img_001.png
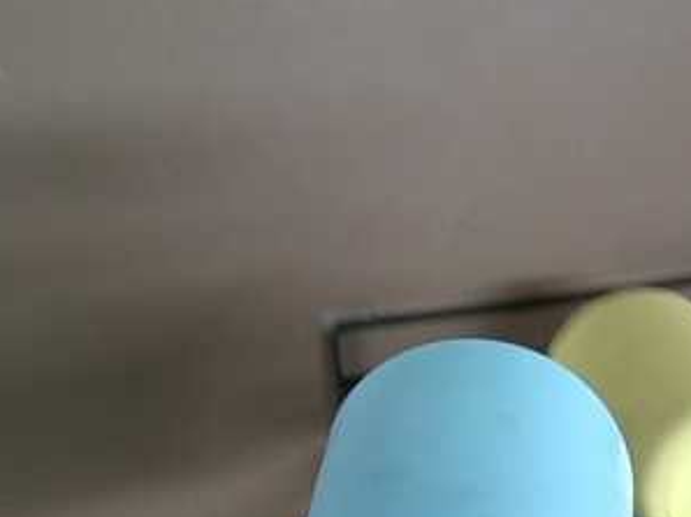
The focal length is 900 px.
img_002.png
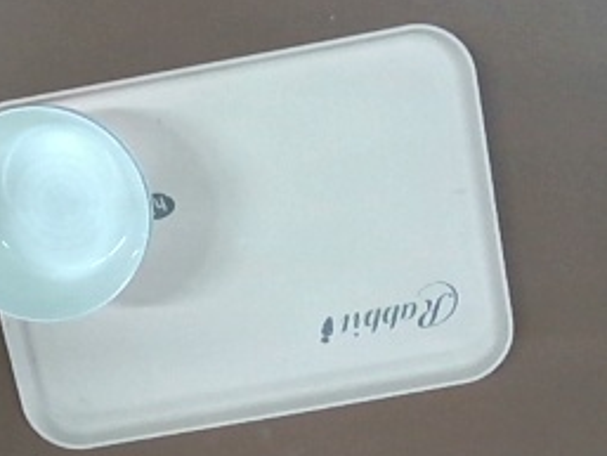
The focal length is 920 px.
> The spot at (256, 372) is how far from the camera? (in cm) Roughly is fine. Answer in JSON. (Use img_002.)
{"estimate_cm": 57}
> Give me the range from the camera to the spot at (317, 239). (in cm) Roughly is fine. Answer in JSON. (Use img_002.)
{"estimate_cm": 55}
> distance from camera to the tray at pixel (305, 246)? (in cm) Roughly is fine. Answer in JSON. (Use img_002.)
{"estimate_cm": 55}
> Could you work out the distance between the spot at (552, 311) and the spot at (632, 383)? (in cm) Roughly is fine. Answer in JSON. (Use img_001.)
{"estimate_cm": 13}
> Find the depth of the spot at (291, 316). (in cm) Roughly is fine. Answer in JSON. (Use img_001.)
{"estimate_cm": 41}
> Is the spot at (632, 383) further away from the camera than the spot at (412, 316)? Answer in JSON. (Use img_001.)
{"estimate": false}
